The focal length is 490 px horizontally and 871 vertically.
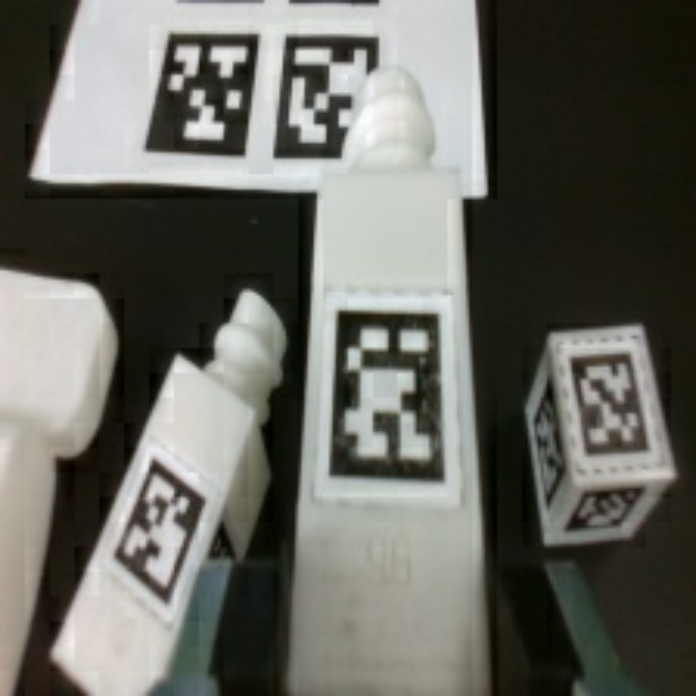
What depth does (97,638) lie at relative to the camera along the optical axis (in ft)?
0.451

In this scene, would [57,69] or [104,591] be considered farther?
[57,69]

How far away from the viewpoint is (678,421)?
0.184 m

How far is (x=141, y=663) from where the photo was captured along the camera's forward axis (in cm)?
13.5

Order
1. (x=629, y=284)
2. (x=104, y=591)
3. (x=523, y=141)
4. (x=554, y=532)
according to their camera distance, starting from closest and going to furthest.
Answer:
1. (x=104, y=591)
2. (x=554, y=532)
3. (x=629, y=284)
4. (x=523, y=141)

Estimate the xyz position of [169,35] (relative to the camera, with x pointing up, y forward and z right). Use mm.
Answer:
(90, 256, -95)

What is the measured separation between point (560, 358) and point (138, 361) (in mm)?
159

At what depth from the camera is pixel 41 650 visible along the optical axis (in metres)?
0.166

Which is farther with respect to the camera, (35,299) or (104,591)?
(35,299)

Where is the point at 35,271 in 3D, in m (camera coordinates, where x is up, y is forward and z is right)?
(0.017, 0.213, -0.137)

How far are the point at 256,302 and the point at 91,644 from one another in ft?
0.252

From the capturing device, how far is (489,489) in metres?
0.179

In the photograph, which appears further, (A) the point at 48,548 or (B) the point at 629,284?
(B) the point at 629,284

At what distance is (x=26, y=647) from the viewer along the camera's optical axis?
0.547 feet

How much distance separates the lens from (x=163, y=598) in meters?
0.140

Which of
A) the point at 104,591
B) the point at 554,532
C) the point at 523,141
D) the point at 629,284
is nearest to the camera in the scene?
the point at 104,591

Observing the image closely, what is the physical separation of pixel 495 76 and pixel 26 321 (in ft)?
0.692

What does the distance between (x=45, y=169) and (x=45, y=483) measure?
101mm

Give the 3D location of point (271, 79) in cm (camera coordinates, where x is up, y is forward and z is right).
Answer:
(7.3, 24.4, -4.0)

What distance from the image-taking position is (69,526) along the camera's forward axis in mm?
179

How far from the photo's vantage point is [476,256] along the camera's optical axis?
209 mm

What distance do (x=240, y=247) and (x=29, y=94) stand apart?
0.415 ft

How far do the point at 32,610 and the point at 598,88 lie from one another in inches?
10.50
